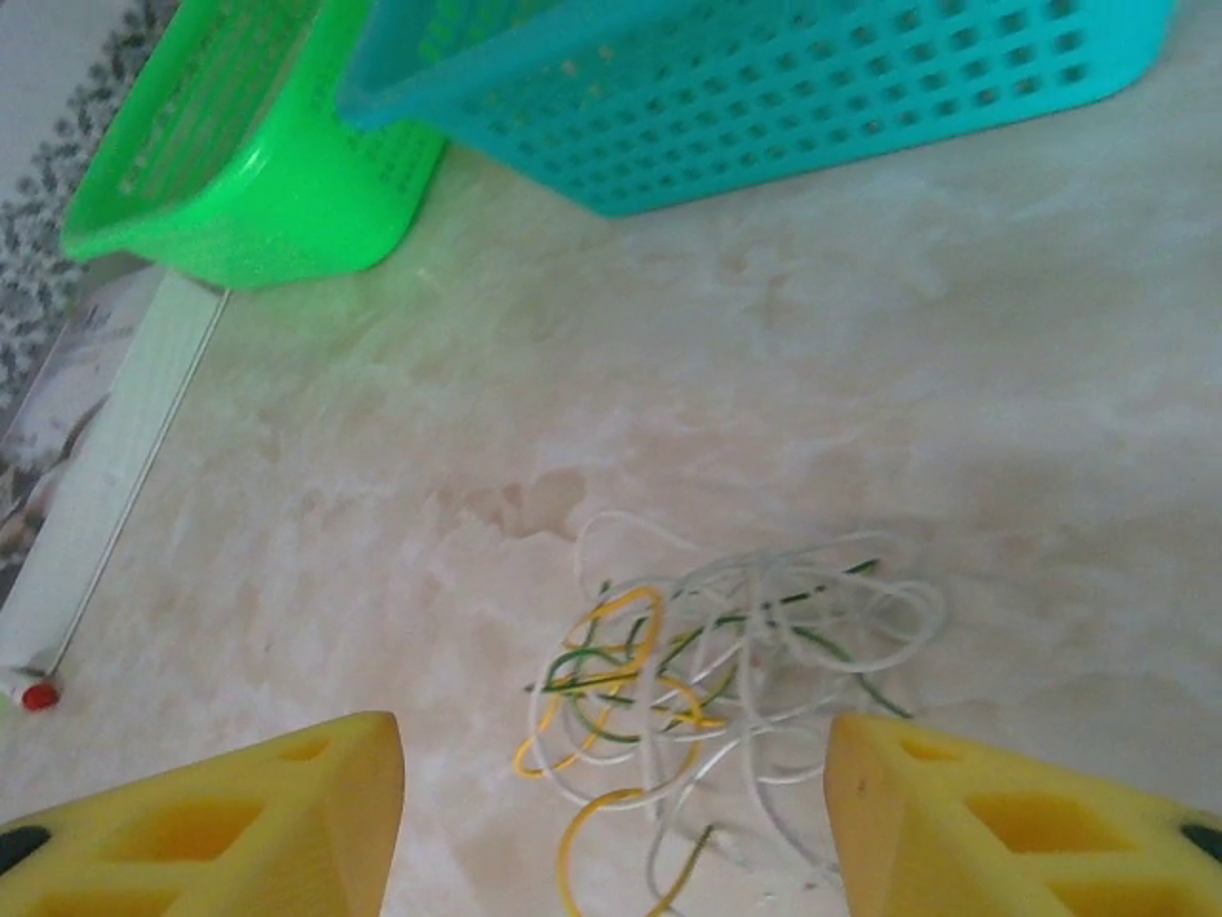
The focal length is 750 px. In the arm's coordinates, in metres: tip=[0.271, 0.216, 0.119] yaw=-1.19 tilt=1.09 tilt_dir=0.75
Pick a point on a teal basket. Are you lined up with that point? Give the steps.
Teal basket: at (638, 106)
Spot straight below the gripper: (882, 813)
Gap right in the picture: about -0.017 m
Gap up in the picture: about 0.191 m
Picture right, in the arm's axes = (cos(yaw), sin(yaw)) = (cos(-1.19), sin(-1.19)) = (0.372, -0.928)
Picture up, in the arm's axes = (-sin(yaw), cos(yaw)) = (0.928, 0.372)
Move = gap right * picture right + gap up * picture up = -0.017 * (0.372, -0.928) + 0.191 * (0.928, 0.372) = (0.171, 0.087) m
New position = tip + move = (0.271, 0.216) + (0.171, 0.087) = (0.442, 0.303) m
Distance to move = sqrt(0.171^2 + 0.087^2) = 0.192 m
Lined up (within 0.02 m)? 0.192 >= 0.02, so no
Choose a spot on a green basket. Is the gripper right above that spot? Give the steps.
Green basket: at (226, 176)
Spot straight below the gripper: (882, 813)
Gap right in the picture: about -0.199 m
Gap up in the picture: about 0.250 m
Picture right, in the arm's axes = (cos(yaw), sin(yaw)) = (cos(-1.19), sin(-1.19)) = (0.372, -0.928)
Picture up, in the arm's axes = (-sin(yaw), cos(yaw)) = (0.928, 0.372)
Move = gap right * picture right + gap up * picture up = -0.199 * (0.372, -0.928) + 0.250 * (0.928, 0.372) = (0.158, 0.278) m
New position = tip + move = (0.271, 0.216) + (0.158, 0.278) = (0.429, 0.494) m
Distance to move = sqrt(0.158^2 + 0.278^2) = 0.320 m
Lined up (within 0.02 m)? 0.320 >= 0.02, so no
